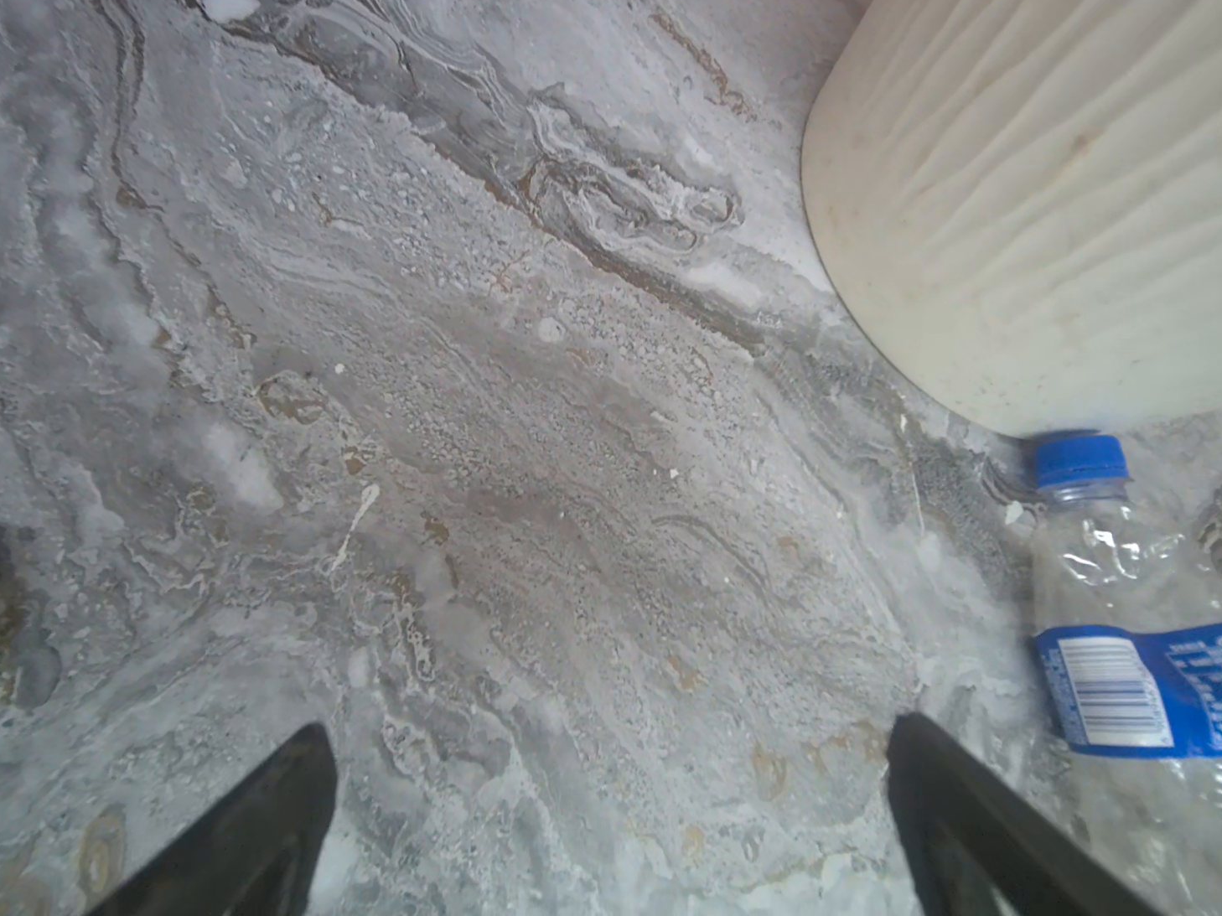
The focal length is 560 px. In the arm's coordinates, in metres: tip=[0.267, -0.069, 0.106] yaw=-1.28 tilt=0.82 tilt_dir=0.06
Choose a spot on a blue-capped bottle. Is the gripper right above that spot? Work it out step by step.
Blue-capped bottle: at (1199, 820)
Going straight down, the gripper lands at: (533, 696)
Offset right in the picture ~ 0.210 m
Offset up in the picture ~ -0.036 m
Picture right, in the arm's axes = (cos(yaw), sin(yaw)) = (cos(-1.28), sin(-1.28)) = (0.287, -0.958)
Picture up, in the arm's axes = (-sin(yaw), cos(yaw)) = (0.958, 0.287)
Move = offset right * picture right + offset up * picture up = 0.210 * (0.287, -0.958) + (-0.036) * (0.958, 0.287) = (0.026, -0.212) m
Goal = tip + move = (0.267, -0.069) + (0.026, -0.212) = (0.293, -0.281) m
Distance to move = sqrt(0.026**2 + (-0.212)**2) = 0.214 m
Lined up (within 0.02 m)? 0.214 >= 0.02, so no
